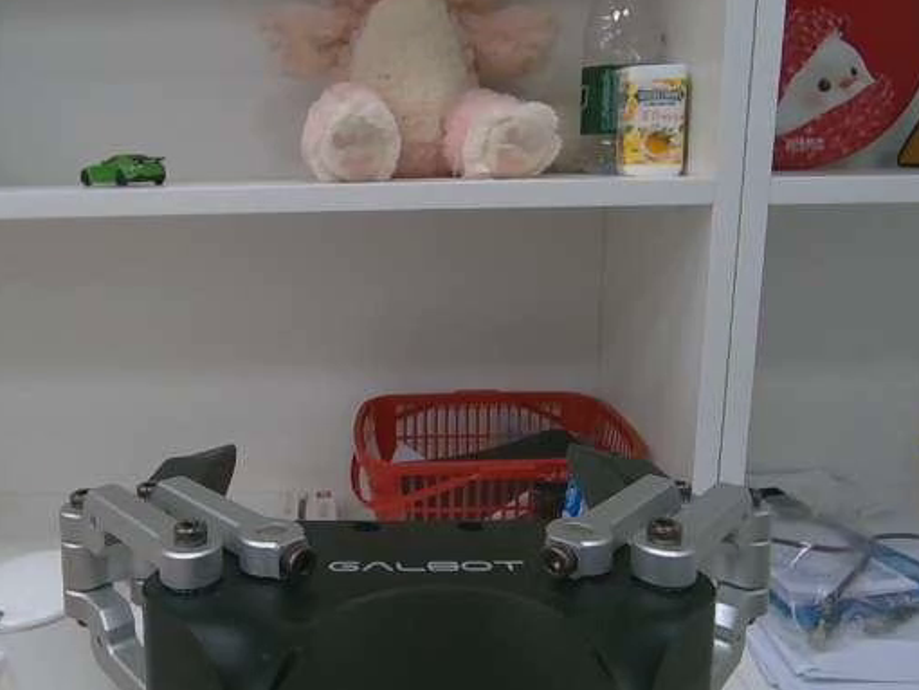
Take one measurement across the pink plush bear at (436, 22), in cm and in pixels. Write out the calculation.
True size ≈ 23.0 cm
Edges: (269, 33), (548, 15)
Size in the image = √((548 - 269)² + (33 - 15)²) = 280 px
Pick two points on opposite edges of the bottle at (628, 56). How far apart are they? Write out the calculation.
True size ≈ 5.6 cm
Edges: (585, 54), (659, 59)
Size in the image = √((659 - 585)² + (59 - 54)²) = 74 px
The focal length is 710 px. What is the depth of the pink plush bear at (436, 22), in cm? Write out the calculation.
Depth = focal length · true size / size in the image = 710 · 23.0 / 280 = 58.3 cm
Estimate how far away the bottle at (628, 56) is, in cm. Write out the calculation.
Depth = focal length · true size / size in the image = 710 · 5.6 / 74 = 53.7 cm
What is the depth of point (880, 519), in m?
0.652
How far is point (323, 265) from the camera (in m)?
0.733
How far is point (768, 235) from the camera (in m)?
0.718
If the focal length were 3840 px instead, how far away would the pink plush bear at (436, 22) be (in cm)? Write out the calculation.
Depth = focal length · true size / size in the image = 3840 · 23.0 / 280 = 315.4 cm
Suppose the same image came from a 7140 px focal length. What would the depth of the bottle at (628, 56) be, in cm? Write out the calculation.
Depth = focal length · true size / size in the image = 7140 · 5.6 / 74 = 540.3 cm
